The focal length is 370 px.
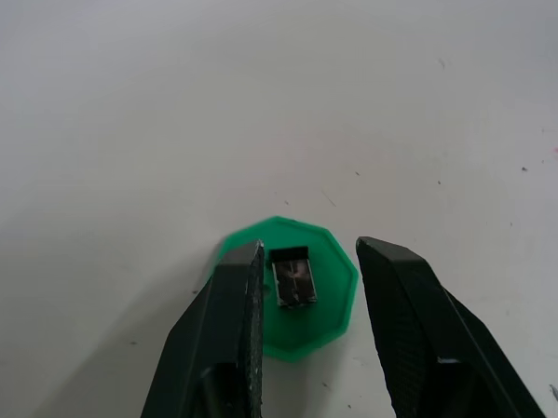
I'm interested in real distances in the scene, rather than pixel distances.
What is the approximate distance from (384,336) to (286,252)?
0.04 m

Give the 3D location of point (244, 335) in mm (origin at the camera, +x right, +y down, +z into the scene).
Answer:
(-6, 22, 62)

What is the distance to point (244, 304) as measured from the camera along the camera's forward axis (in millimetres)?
66

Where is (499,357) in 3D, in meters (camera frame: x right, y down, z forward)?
(0.038, 0.025, 0.062)

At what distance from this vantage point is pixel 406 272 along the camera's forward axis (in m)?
0.07

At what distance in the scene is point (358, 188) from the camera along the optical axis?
0.470ft

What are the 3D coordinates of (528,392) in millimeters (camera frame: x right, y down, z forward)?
(40, 29, 58)

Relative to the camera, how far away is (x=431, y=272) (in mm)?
74

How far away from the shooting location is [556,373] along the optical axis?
4.14 inches

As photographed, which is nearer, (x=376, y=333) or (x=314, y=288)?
(x=376, y=333)

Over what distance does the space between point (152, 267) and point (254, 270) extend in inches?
2.39

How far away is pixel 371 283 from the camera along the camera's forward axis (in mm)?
90

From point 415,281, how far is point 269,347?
0.05 metres

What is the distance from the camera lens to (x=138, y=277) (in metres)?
0.12

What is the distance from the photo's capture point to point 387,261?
7.8 centimetres

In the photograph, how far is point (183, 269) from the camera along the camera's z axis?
122 mm

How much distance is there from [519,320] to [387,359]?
0.204ft

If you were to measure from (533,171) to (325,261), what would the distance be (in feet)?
0.34

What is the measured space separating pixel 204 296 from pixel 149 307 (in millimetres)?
54
